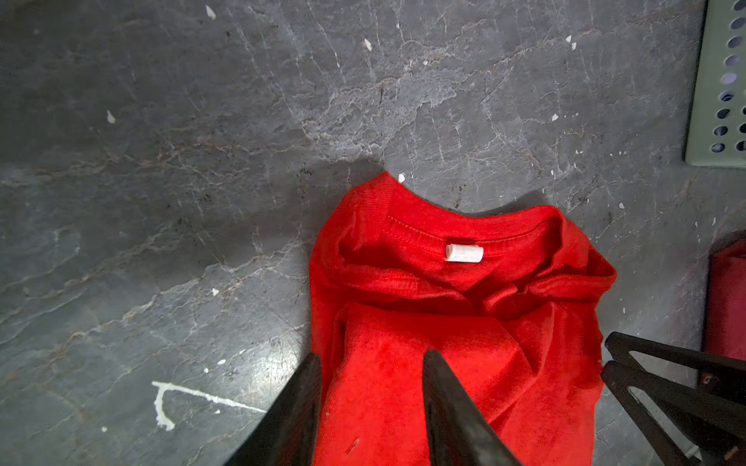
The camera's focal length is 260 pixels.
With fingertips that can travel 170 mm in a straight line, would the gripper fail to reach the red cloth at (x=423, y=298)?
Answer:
No.
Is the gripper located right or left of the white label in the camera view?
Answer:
Left.
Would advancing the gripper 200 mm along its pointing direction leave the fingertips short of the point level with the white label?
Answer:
No.
